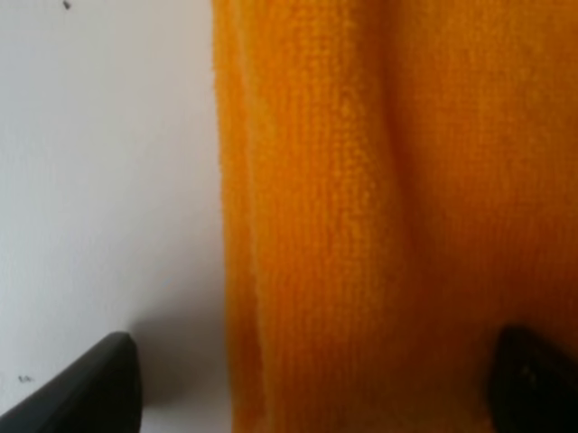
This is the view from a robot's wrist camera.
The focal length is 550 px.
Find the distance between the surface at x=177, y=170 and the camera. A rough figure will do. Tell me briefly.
Looks like 123 mm.

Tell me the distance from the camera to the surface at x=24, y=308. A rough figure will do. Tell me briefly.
The surface at x=24, y=308 sits about 124 mm away.

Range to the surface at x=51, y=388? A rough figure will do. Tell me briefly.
I'd estimate 96 mm.

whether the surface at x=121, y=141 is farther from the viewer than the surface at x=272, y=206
yep

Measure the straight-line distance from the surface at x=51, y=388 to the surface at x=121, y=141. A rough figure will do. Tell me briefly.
I'd say 52 mm.

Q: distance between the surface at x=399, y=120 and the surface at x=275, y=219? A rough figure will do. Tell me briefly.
Just about 35 mm.

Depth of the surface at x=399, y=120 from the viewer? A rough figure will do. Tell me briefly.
It's about 110 mm away.

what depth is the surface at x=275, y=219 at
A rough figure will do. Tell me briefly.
94 mm from the camera.

